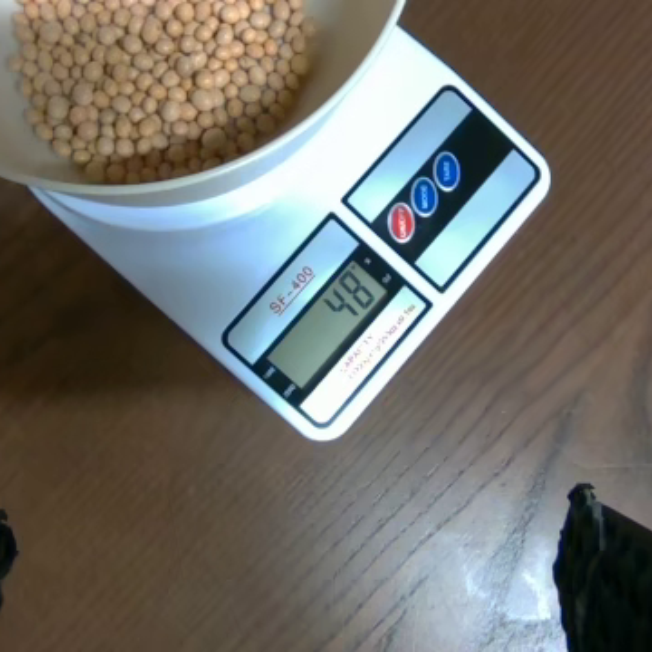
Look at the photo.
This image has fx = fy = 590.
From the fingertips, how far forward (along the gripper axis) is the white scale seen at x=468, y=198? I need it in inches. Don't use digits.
Seven inches.
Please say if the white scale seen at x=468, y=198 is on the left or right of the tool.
Right.
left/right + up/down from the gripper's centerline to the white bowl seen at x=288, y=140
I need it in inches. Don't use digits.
Right by zero inches and up by two inches.
